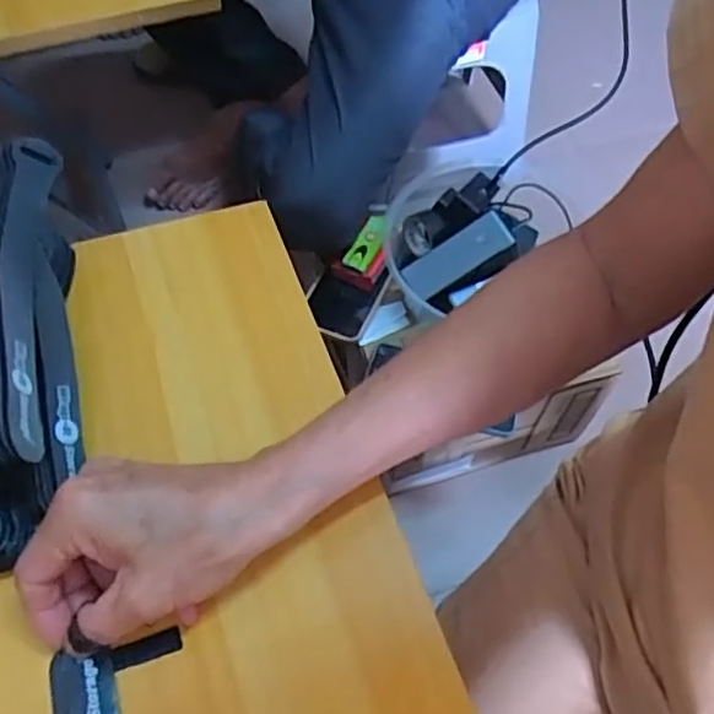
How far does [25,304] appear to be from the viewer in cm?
36.6

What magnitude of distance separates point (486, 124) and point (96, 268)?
106.8 cm

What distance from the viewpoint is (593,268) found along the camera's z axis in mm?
335

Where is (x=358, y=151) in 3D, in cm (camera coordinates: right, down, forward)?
(0.2, -22.6, 77.7)

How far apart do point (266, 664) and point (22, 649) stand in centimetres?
10.9

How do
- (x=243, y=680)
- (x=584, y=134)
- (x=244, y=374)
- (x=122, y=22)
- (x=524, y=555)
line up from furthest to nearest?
(x=584, y=134), (x=122, y=22), (x=524, y=555), (x=244, y=374), (x=243, y=680)

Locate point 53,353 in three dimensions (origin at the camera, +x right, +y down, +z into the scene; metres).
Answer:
(-0.158, -0.002, 0.367)

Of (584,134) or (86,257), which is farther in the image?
(584,134)

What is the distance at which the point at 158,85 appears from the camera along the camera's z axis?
1.147 m

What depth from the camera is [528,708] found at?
405mm

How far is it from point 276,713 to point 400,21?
0.757m

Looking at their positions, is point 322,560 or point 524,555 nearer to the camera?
point 322,560

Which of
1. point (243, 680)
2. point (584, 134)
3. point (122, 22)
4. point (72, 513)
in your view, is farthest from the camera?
point (584, 134)

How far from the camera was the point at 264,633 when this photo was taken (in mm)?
326

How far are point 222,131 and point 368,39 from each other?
35.4 cm

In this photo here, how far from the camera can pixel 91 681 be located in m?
0.309

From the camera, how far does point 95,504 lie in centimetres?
28.0

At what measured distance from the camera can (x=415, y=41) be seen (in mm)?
833

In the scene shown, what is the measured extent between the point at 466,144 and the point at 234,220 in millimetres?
694

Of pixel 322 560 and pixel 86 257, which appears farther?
pixel 86 257

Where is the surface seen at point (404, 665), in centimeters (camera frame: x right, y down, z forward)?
(2.2, 14.2, 32.6)

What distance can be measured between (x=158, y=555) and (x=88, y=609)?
45mm

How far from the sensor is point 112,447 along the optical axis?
0.378m
